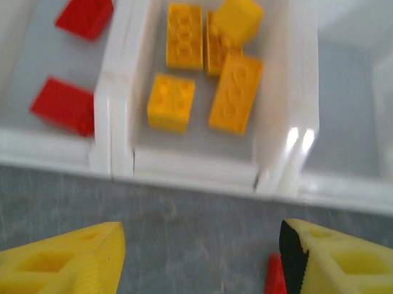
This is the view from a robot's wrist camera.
The gripper's remaining advance to be level with the tray @ [191, 166] is 10.2 centimeters.
With respect to the gripper tips, the lateral displacement of the tray @ [191, 166] is 0.5 centimeters to the left.
The fingertips will meet the red lego @ [276, 279] after a gripper-frame move of 5.9 centimeters to the right, 12.1 centimeters down and 7.4 centimeters forward.
